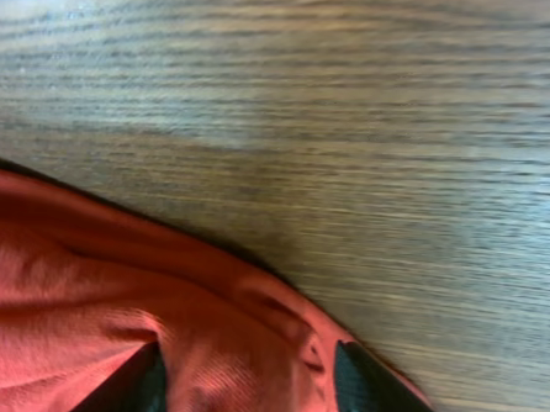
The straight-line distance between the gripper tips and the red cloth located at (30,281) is 66 millimetres.
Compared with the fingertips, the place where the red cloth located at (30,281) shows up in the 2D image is higher.
